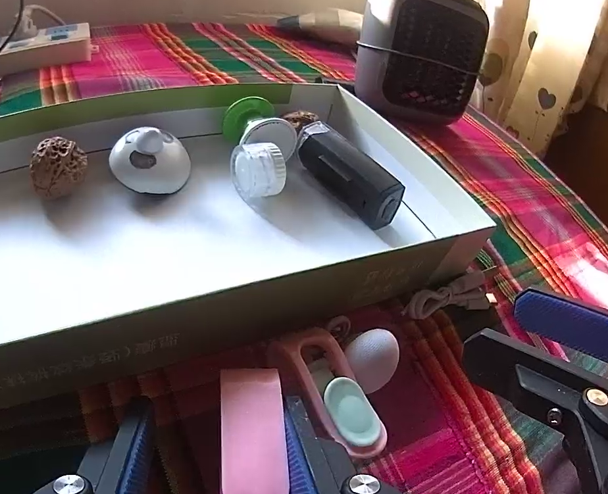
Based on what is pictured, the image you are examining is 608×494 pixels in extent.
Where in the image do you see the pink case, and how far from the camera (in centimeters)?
(253, 450), 9.8 centimeters

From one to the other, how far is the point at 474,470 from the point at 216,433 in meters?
0.101

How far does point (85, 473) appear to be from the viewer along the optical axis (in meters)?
0.068

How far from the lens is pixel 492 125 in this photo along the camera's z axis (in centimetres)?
45.0

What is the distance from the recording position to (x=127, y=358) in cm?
11.1

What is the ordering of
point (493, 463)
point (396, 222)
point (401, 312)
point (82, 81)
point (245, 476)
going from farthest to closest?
point (82, 81), point (396, 222), point (401, 312), point (493, 463), point (245, 476)

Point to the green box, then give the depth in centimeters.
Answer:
[150,331], 10.8 centimeters

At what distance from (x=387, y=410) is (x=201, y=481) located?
0.073 m

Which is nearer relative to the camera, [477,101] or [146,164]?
[146,164]

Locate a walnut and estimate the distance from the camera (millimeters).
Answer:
(59, 167), 157 millimeters

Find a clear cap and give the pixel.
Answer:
(258, 172)

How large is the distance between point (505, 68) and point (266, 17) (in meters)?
0.349

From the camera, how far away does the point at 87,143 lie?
0.197 m

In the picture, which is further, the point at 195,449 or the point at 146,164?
the point at 146,164

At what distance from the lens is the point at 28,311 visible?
124 millimetres

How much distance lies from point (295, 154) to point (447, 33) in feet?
0.614

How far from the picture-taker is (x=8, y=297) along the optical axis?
0.411ft

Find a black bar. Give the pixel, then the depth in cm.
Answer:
[351,180], 20.6 cm

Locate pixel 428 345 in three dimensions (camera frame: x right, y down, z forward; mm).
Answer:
(56, 41, 169)

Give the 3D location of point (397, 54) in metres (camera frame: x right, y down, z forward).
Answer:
(0.081, -0.155, 0.297)

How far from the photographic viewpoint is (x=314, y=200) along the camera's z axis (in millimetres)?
217

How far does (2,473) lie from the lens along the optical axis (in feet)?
0.273
